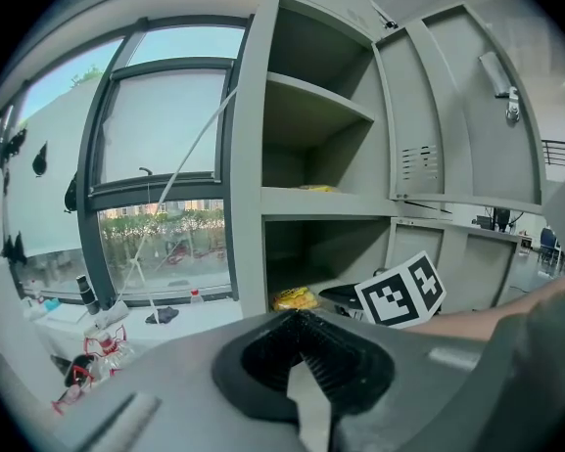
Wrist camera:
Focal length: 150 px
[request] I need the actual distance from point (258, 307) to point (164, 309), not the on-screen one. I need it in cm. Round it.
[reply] 90 centimeters
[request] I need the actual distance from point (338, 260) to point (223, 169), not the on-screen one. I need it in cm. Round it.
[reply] 70 centimeters
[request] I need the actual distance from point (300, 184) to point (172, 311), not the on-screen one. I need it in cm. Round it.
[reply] 94 centimeters
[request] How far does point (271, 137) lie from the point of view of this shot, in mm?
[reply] 435 millimeters
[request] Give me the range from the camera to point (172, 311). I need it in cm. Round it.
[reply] 65 centimeters
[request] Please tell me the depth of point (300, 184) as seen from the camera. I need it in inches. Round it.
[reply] 24 inches
